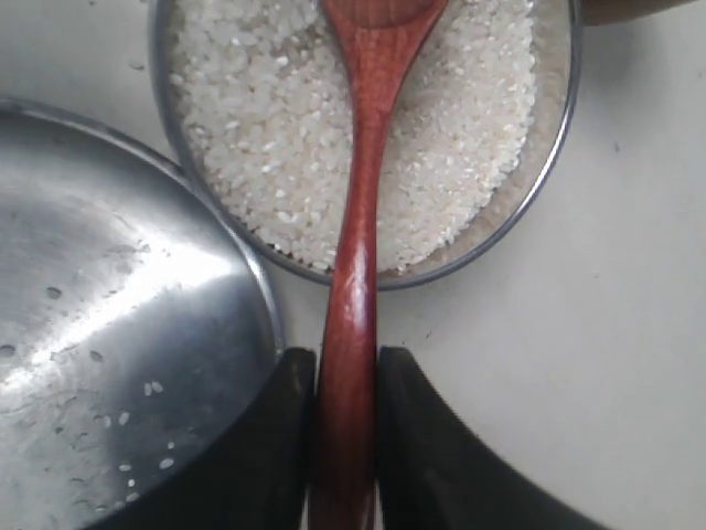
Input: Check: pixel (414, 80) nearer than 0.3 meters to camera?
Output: yep
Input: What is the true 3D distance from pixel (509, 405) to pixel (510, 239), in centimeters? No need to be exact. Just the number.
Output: 10
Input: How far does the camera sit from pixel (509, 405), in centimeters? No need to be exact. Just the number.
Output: 30
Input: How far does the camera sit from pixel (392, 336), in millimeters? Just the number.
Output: 259
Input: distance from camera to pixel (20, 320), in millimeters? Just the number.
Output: 189
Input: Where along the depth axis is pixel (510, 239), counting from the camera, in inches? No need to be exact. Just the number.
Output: 11
